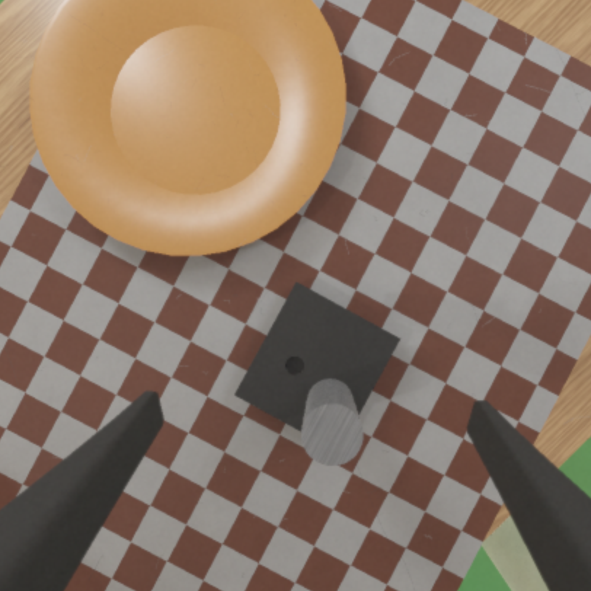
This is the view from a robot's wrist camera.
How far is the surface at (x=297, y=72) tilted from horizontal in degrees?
18

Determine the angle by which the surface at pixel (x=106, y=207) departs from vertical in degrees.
75

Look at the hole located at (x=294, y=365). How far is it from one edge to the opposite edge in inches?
0.5

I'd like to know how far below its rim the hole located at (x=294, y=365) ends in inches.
0.2

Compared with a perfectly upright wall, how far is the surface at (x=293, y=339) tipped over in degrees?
90

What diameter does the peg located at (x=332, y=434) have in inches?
1.2

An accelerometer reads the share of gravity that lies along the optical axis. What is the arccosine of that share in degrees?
6

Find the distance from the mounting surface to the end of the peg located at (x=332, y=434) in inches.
2.0

